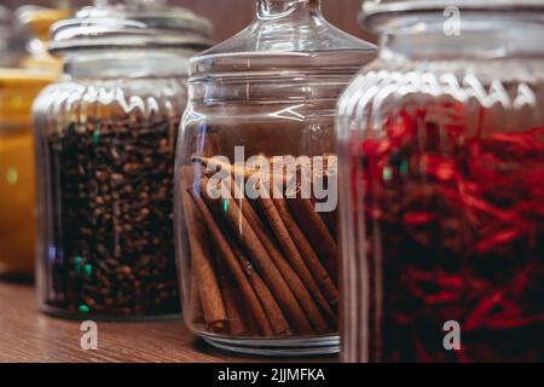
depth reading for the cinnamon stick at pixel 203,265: 748 millimetres
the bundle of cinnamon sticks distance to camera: 731 millimetres
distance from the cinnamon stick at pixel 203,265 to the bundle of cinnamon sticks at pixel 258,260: 31 millimetres
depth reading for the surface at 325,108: 745 millimetres
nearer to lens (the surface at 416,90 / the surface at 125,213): The surface at 416,90
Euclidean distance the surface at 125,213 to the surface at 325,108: 142 millimetres
